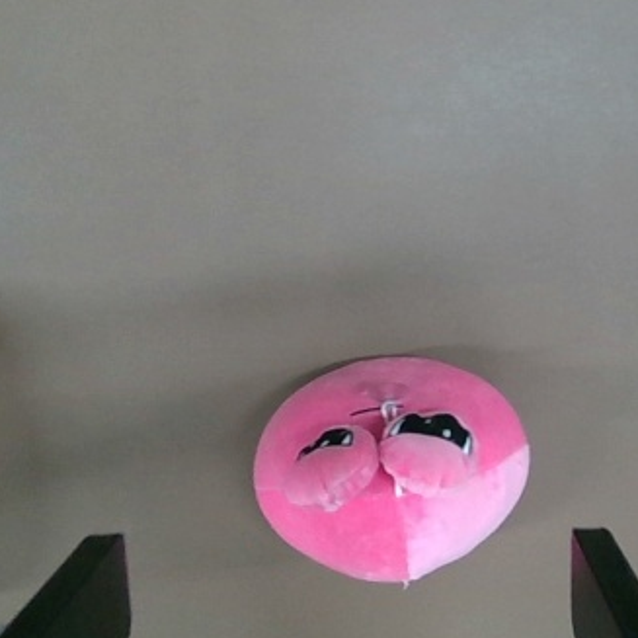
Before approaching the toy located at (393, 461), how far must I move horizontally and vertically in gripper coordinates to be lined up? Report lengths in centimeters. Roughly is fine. right by 1, down by 8
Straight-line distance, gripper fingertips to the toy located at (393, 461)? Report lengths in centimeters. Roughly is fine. 27
